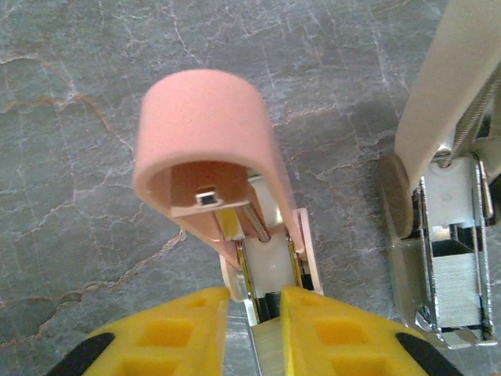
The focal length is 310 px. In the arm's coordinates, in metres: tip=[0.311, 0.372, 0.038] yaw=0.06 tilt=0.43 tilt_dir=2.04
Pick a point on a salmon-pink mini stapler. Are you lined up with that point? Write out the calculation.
Salmon-pink mini stapler: pixel (205, 129)
Spot straight below the gripper: (255, 298)
Error right in the picture ≈ 0.001 m
Error up in the picture ≈ 0.046 m
Picture right, in the arm's axes = (cos(yaw), sin(yaw)) = (cos(0.06), sin(0.06)) = (0.998, 0.060)
Picture up, in the arm's axes = (-sin(yaw), cos(yaw)) = (-0.060, 0.998)
Move = error right × picture right + error up × picture up = 0.001 × (0.998, 0.060) + 0.046 × (-0.060, 0.998) = (-0.002, 0.046) m
Target = tip + move = (0.311, 0.372) + (-0.002, 0.046) = (0.309, 0.418) m
Length of the move = √((-0.002)² + 0.046²) = 0.046 m
Lined up (within 0.02 m)? 0.046 ≥ 0.02, so no
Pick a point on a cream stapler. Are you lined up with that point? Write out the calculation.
Cream stapler: pixel (438, 110)
Spot straight below the gripper: (255, 298)
Error right in the picture ≈ 0.040 m
Error up in the picture ≈ 0.052 m
Picture right, in the arm's axes = (cos(yaw), sin(yaw)) = (cos(0.06), sin(0.06)) = (0.998, 0.060)
Picture up, in the arm's axes = (-sin(yaw), cos(yaw)) = (-0.060, 0.998)
Move = error right × picture right + error up × picture up = 0.040 × (0.998, 0.060) + 0.052 × (-0.060, 0.998) = (0.037, 0.054) m
Target = tip + move = (0.311, 0.372) + (0.037, 0.054) = (0.348, 0.426) m
Length of the move = √(0.037² + 0.054²) = 0.065 m
Lined up (within 0.02 m)? 0.065 ≥ 0.02, so no
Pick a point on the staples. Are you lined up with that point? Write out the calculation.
Staples: pixel (456, 286)
Spot straight below the gripper: (255, 298)
Error right in the picture ≈ 0.058 m
Error up in the picture ≈ 0.006 m
Picture right, in the arm's axes = (cos(yaw), sin(yaw)) = (cos(0.06), sin(0.06)) = (0.998, 0.060)
Picture up, in the arm's axes = (-sin(yaw), cos(yaw)) = (-0.060, 0.998)
Move = error right × picture right + error up × picture up = 0.058 × (0.998, 0.060) + 0.006 × (-0.060, 0.998) = (0.058, 0.009) m
Target = tip + move = (0.311, 0.372) + (0.058, 0.009) = (0.369, 0.381) m
Length of the move = √(0.058² + 0.009²) = 0.059 m
Lined up (within 0.02 m)? 0.059 ≥ 0.02, so no
